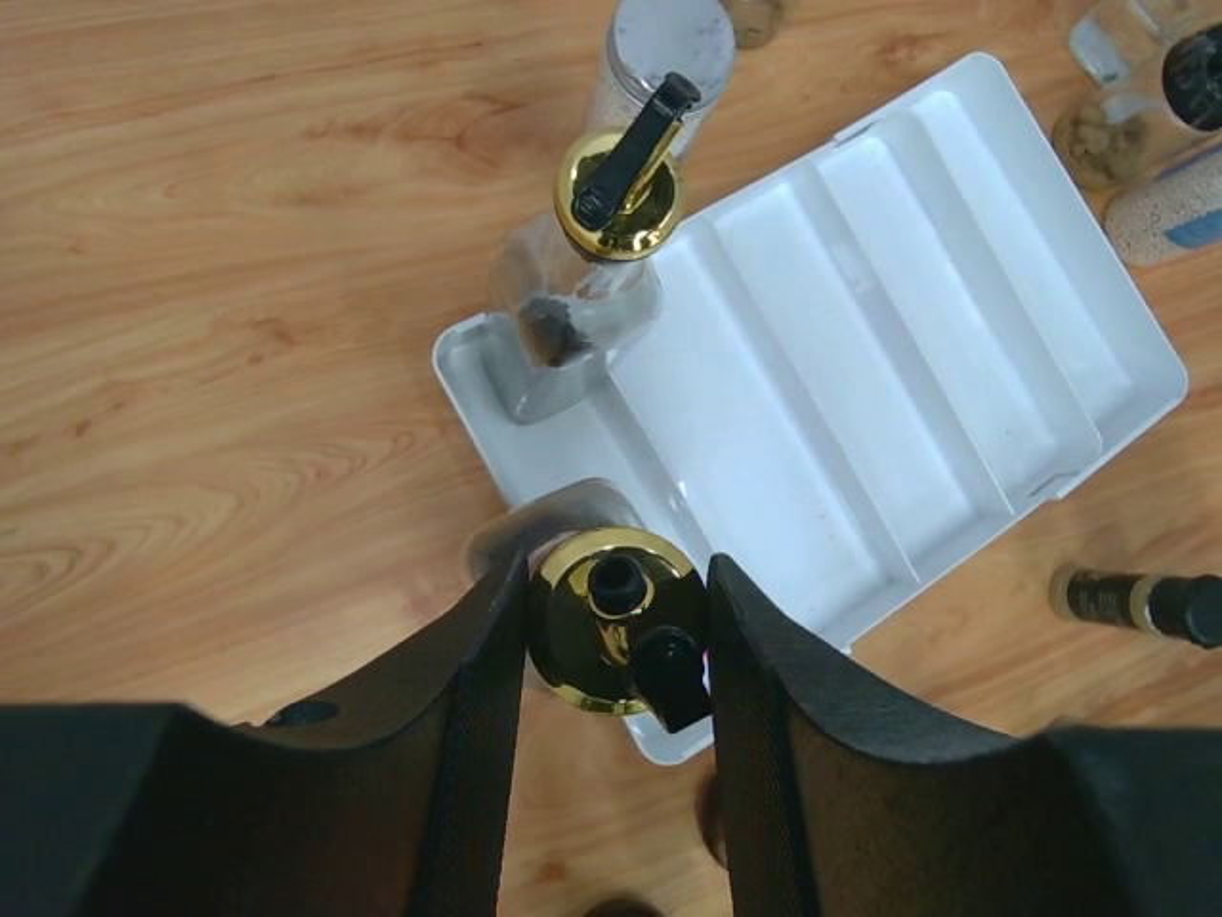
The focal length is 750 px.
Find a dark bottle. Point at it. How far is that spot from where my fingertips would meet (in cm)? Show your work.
Where the fingertips would meet: at (618, 567), depth ≈ 14.9 cm
Dark bottle: at (1169, 606), depth ≈ 42.2 cm
Ahead = object depth - fingertip depth = 42.2 - 14.9 = 27.3 cm
Right of the fingertips ≈ 31.3 cm
Down from the fingertips ≈ 6.1 cm
Total distance = √(ahead² + right² + down²) = √(27.3² + 31.3² + 6.1²) = 42.0 cm
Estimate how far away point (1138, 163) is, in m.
0.503
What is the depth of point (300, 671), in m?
0.414
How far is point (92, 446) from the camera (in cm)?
40.1
